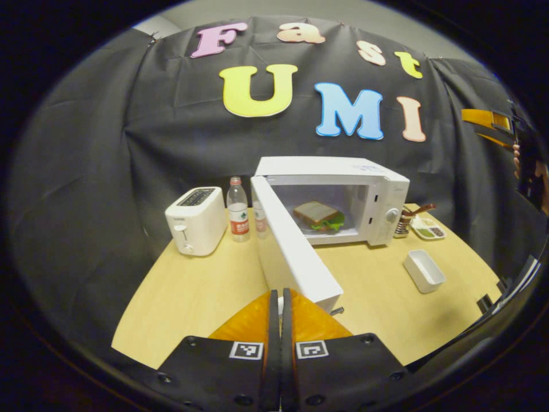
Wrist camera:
Depth estimate for pixel x=147, y=167, please. In meters, please. Roughly is fine. Just the number.

0.70

Who is nearer to the camera, pixel x=247, y=169 or the sandwich near x=319, y=216?

sandwich near x=319, y=216

Let me check the distance from the white toaster near x=197, y=220 to the sandwich near x=319, y=216. In meters, please. Roughly is fine. Just the number.

0.40

What is the depth value of the white microwave near x=371, y=194 (meters)? Roughly is fine. Just the number.

0.48

If I'm looking through this camera, how far away is the white toaster near x=197, y=220 (meters)? Roughly is fine. Just the number.

0.48

camera to the metal holder near x=402, y=226 distance pls
In meters, please. Roughly is fine. Just the number.

0.55

